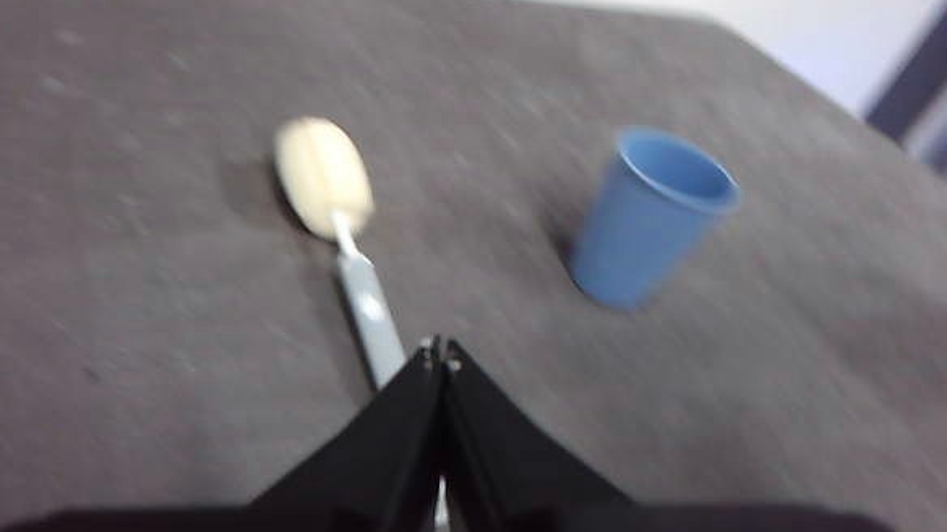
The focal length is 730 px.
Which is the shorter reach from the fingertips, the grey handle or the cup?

grey handle

